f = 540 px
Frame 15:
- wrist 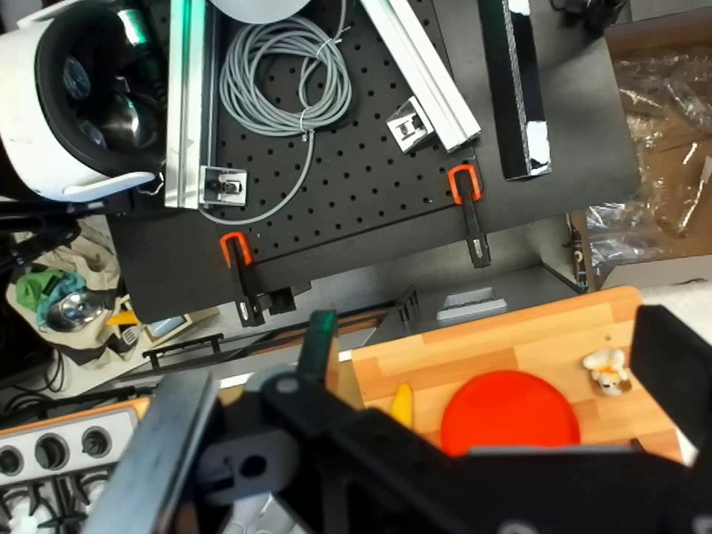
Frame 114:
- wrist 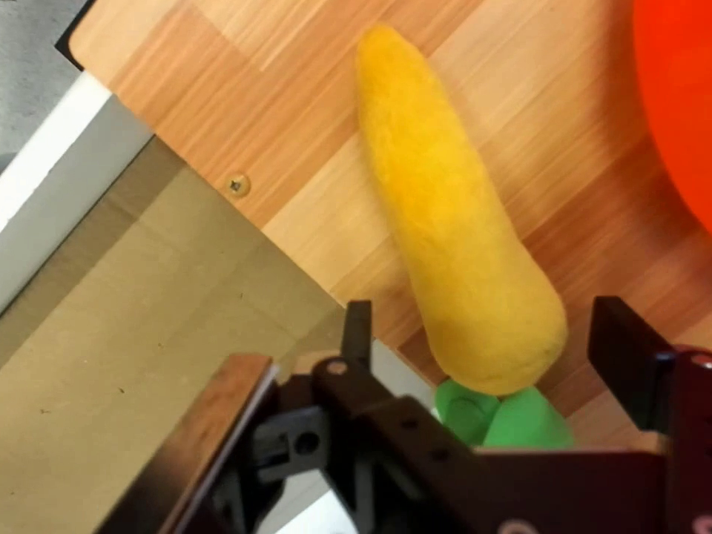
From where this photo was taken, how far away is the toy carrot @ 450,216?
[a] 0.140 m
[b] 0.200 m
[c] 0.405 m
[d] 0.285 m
a
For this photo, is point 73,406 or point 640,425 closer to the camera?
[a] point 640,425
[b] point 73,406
a
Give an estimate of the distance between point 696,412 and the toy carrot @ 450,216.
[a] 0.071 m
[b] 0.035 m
a
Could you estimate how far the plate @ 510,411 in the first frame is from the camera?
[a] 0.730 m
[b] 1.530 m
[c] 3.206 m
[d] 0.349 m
a
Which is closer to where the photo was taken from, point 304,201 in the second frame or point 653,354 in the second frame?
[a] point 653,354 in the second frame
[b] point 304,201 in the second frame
a
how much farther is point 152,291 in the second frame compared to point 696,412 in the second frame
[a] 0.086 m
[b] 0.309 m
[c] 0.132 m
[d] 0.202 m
d
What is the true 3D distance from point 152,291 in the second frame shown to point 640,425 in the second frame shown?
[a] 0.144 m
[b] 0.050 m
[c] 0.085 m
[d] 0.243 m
d
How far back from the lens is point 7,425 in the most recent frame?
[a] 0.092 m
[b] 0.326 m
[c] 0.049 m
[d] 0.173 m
b
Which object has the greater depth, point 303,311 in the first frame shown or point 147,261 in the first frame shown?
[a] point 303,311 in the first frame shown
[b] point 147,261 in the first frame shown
a
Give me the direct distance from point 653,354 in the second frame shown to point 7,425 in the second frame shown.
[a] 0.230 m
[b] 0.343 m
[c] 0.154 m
b
